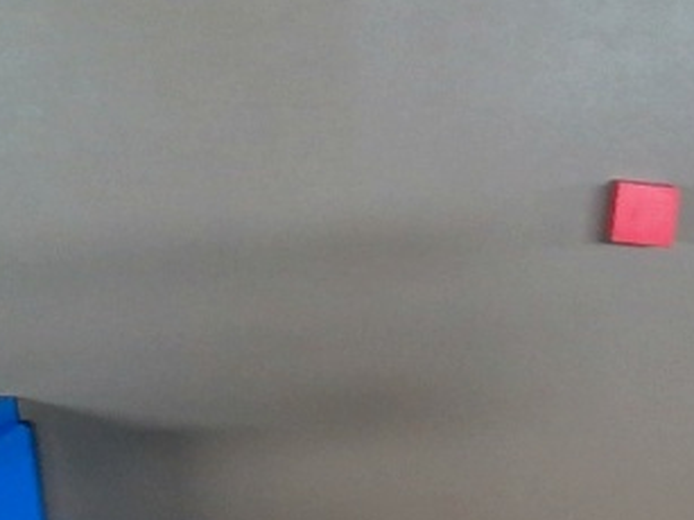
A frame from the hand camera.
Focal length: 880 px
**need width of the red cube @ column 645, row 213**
About 4.3 centimeters, judging by the image.

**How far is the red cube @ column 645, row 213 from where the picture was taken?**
Depth: 51.5 centimeters.

